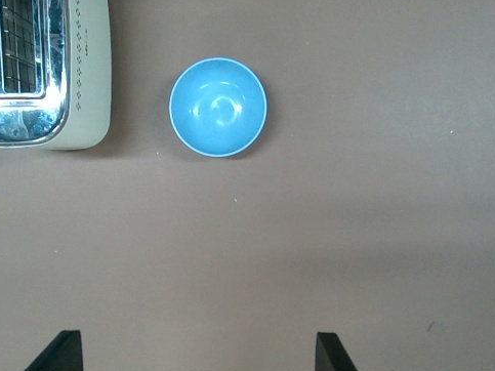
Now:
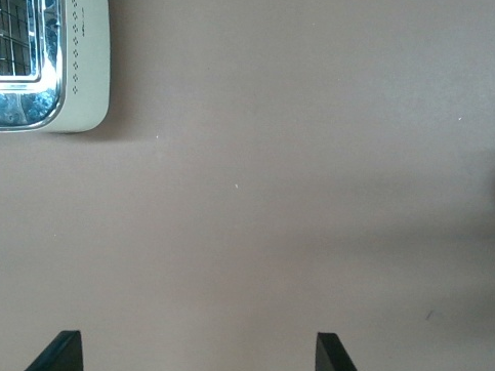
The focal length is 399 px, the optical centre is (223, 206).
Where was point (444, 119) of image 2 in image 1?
[436, 132]
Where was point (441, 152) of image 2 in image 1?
[434, 164]
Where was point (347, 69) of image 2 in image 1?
[341, 85]
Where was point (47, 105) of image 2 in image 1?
[51, 120]
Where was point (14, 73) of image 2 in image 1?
[20, 90]
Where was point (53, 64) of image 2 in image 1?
[58, 81]
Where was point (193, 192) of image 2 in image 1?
[192, 206]
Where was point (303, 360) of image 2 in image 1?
out of view
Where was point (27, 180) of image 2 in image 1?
[29, 197]
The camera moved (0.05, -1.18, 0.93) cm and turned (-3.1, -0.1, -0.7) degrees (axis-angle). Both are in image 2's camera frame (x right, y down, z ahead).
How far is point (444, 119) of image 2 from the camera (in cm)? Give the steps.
In image 1: (436, 132)
Lens distortion: small
With the camera's turn undone = (436, 132) rotated by (3.1, 0.1, 0.7) degrees = (440, 112)
Shift in y = 112 − 119 = -7 px, too small to triangulate
Depth ≈ 57.4 cm
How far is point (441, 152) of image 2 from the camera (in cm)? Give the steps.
In image 1: (434, 164)
Lens distortion: small
With the camera's turn undone = (434, 164) rotated by (3.1, 0.1, 0.7) degrees = (437, 145)
Shift in y = 145 − 152 = -7 px, too small to triangulate
Depth ≈ 58.2 cm
